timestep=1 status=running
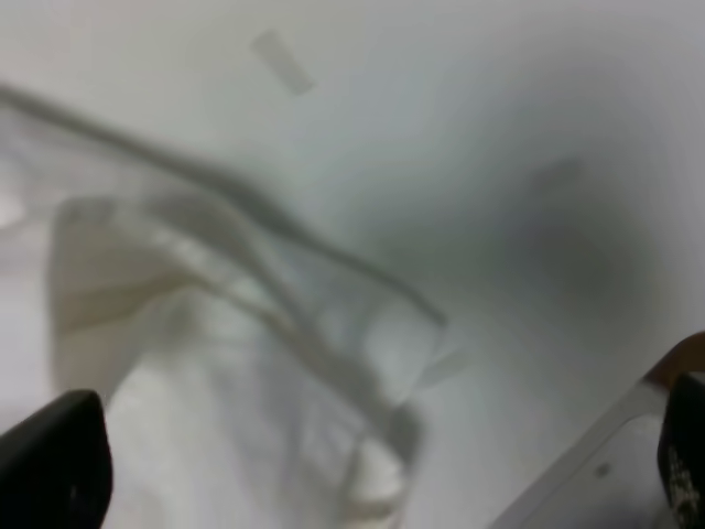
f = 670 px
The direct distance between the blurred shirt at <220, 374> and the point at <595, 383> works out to 191 mm.
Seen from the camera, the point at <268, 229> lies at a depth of 300 mm.
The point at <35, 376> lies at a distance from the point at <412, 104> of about 202 mm.
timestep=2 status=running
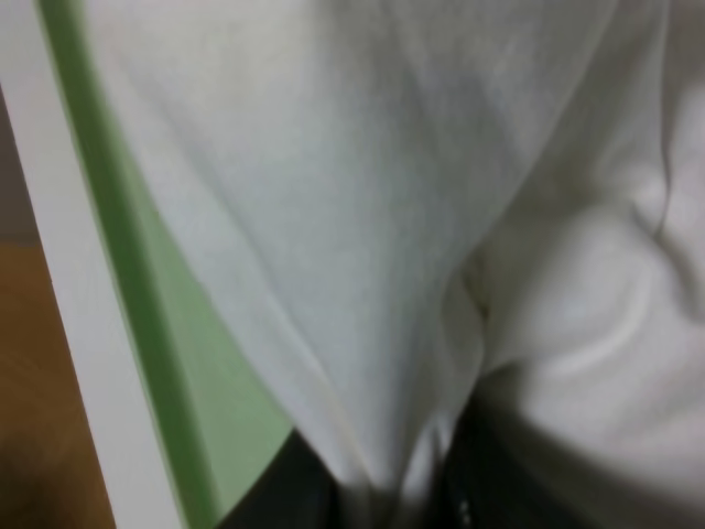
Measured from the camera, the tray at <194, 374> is 222 mm away.
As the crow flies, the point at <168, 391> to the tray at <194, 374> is 12 mm.
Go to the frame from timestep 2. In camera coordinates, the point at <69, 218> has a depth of 246 mm.
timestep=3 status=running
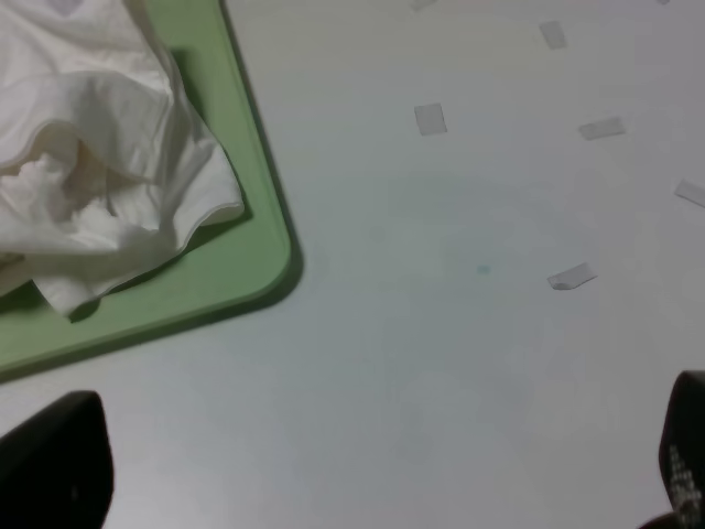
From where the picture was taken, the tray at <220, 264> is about 422 mm away.
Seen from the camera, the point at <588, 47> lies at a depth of 504 mm.
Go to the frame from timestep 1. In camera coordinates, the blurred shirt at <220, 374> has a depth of 296 mm.
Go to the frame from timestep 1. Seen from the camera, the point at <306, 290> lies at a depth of 305 mm.
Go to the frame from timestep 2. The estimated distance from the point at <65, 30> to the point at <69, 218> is 70 mm.
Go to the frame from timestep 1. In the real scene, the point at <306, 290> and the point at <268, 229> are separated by 32 mm, point to point.
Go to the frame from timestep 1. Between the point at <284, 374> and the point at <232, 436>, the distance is 36 mm.
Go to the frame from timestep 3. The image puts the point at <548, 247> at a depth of 413 mm.
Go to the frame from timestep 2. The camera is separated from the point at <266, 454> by 210 mm.
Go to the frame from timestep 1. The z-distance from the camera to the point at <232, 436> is 299 mm.
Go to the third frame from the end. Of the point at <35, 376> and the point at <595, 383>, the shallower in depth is the point at <35, 376>.
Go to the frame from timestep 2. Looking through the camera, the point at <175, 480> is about 221 mm away.
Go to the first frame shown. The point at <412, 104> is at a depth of 314 mm.
